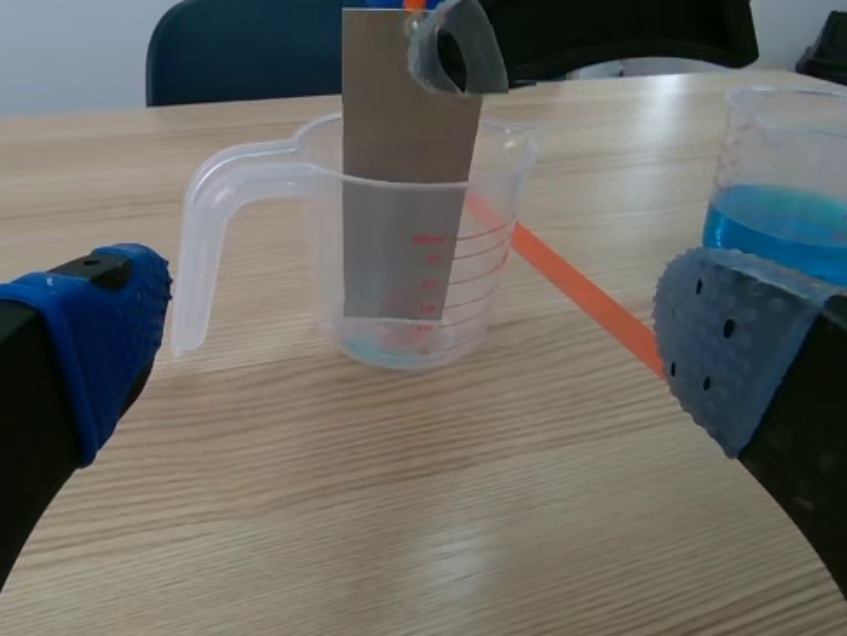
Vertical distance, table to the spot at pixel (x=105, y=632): 0.0 centimeters
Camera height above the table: 16.7 centimeters
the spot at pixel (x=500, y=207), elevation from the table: 7.3 centimeters
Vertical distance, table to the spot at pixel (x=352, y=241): 6.1 centimeters
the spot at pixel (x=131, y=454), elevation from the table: 0.0 centimeters
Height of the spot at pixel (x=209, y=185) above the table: 7.6 centimeters
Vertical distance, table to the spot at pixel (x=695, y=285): 11.9 centimeters
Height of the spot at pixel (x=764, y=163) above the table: 7.0 centimeters
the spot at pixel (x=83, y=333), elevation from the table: 11.4 centimeters
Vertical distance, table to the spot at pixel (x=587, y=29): 14.3 centimeters
